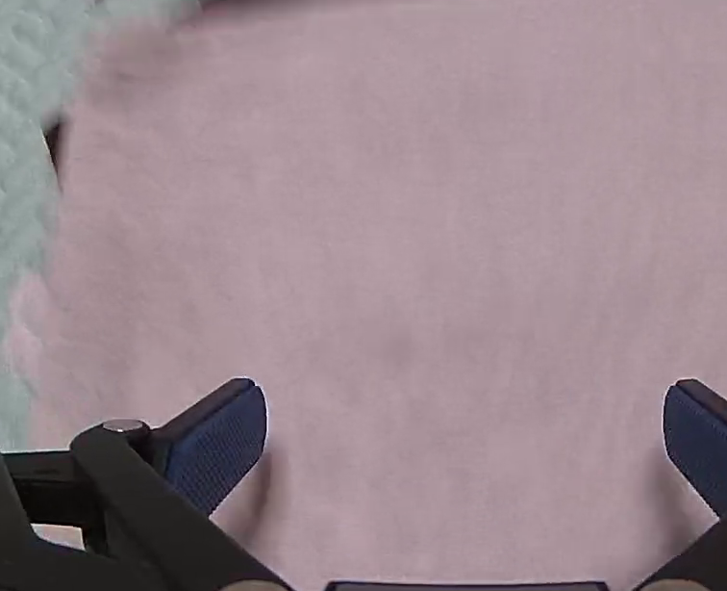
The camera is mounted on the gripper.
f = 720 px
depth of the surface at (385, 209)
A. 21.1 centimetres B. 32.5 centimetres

A. 21.1 centimetres

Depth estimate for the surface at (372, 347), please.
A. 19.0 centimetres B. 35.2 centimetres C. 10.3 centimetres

A. 19.0 centimetres

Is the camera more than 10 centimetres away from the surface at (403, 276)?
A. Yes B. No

A. Yes

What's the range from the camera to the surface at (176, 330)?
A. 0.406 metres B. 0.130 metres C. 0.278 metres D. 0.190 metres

D. 0.190 metres

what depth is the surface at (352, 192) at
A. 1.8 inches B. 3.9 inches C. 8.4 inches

C. 8.4 inches

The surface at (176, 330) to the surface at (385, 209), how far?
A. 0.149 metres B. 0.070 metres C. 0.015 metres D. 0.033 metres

B. 0.070 metres

